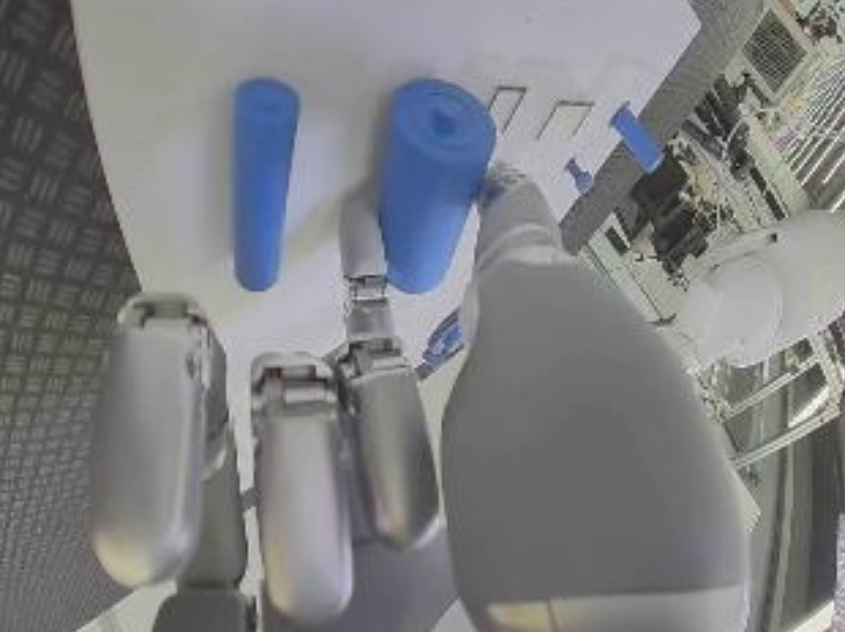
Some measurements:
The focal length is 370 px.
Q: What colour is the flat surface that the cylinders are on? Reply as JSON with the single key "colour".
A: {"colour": "white"}
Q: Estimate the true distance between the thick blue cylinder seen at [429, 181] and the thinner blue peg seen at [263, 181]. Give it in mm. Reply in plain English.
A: The 3D distance between the thick blue cylinder seen at [429, 181] and the thinner blue peg seen at [263, 181] comes to 46 mm.
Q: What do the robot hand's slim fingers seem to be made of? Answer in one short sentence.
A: They seem to be made of metal.
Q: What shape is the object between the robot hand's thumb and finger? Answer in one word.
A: Cylinder
